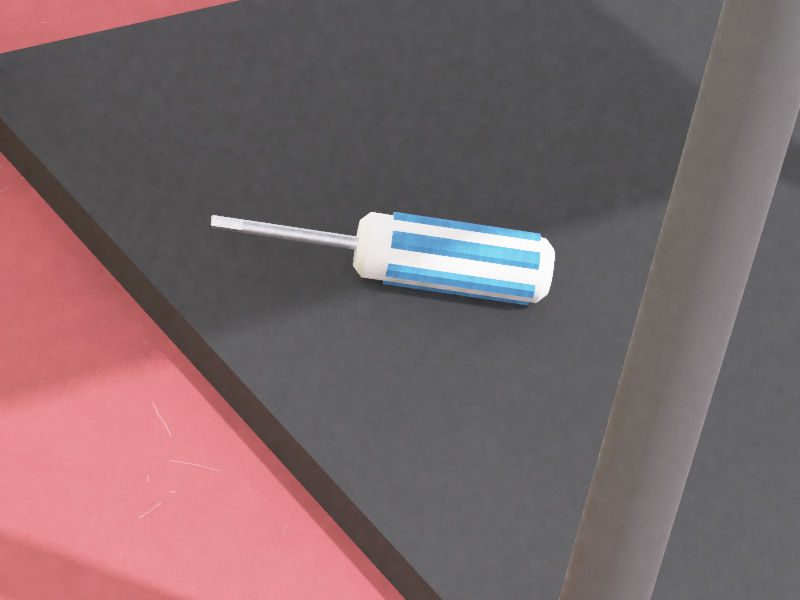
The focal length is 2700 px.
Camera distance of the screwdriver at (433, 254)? about 841 mm
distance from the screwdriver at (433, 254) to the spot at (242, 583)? about 139 mm
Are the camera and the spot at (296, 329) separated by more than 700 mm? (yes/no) yes
